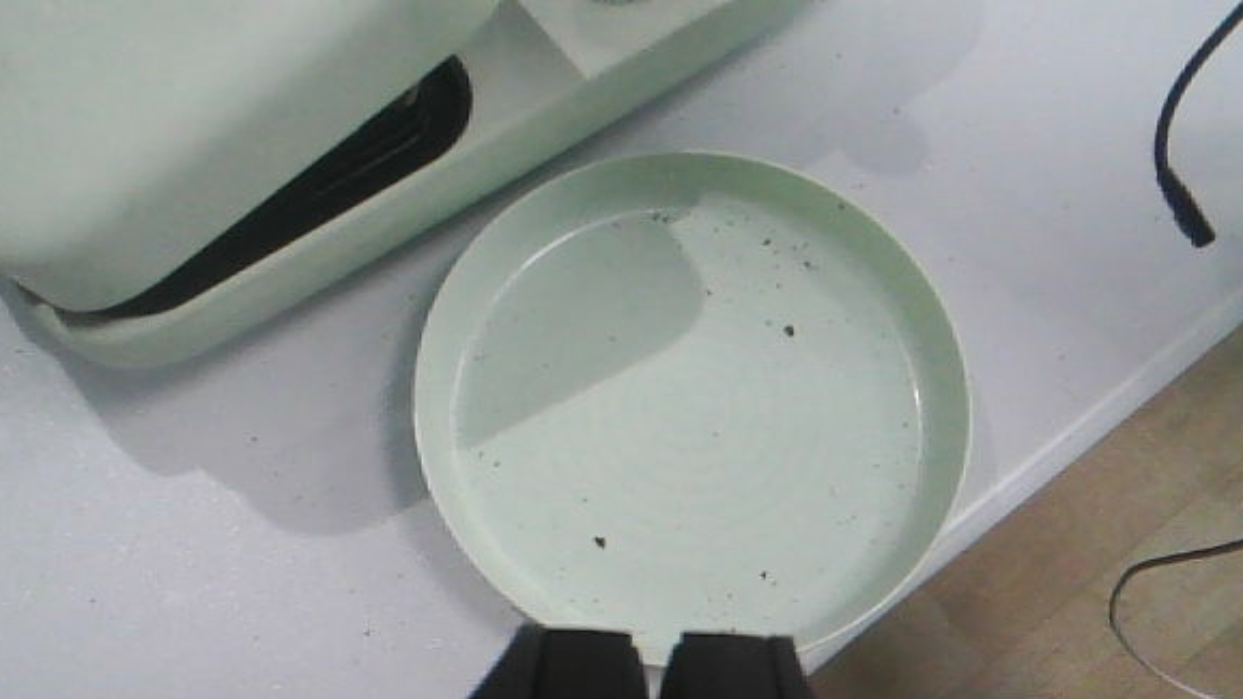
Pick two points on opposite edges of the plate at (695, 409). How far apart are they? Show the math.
True size ≈ 18.3 cm
Edge pixels: (418, 432), (964, 380)
Apparent size = √((964 − 418)² + (432 − 380)²) = 548 px
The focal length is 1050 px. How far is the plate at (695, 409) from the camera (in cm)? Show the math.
Distance from the camera = focal length × true size ÷ apparent size = 1050 × 18.3 ÷ 548 = 35.1 cm
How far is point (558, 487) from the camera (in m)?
0.351
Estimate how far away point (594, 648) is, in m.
0.109
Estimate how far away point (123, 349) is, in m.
0.308
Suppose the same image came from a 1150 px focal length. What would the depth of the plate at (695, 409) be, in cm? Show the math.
Distance from the camera = focal length × true size ÷ apparent size = 1150 × 18.3 ÷ 548 = 38.4 cm
